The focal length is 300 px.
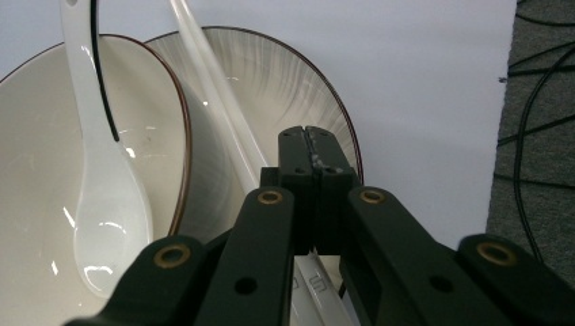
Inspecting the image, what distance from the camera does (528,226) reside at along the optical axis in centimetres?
68.4

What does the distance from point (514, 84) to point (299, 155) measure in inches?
38.20

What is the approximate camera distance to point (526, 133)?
754 mm

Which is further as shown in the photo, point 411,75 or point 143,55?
point 411,75

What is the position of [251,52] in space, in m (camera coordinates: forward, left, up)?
(0.150, 0.018, 0.056)

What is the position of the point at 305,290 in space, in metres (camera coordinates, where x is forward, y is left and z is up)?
(0.093, -0.006, -0.040)

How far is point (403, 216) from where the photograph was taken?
0.224ft

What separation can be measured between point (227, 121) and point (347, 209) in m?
0.097

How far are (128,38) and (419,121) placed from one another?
0.126m

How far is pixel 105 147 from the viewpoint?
0.380 ft

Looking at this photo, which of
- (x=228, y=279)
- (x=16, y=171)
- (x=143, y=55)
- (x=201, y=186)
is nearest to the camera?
(x=228, y=279)

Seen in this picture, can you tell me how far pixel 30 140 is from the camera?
125 mm

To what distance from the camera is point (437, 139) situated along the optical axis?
5.32 inches

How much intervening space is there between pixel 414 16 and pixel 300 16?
6.7 cm

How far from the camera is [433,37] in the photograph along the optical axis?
154mm

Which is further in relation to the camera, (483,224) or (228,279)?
(483,224)

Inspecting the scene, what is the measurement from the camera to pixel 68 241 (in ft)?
0.436

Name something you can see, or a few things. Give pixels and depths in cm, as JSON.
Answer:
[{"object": "bowl", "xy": [27, 169], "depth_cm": 12.6}, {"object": "chopsticks", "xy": [216, 87], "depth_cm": 15.9}, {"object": "plate", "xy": [285, 75], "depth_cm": 14.3}]
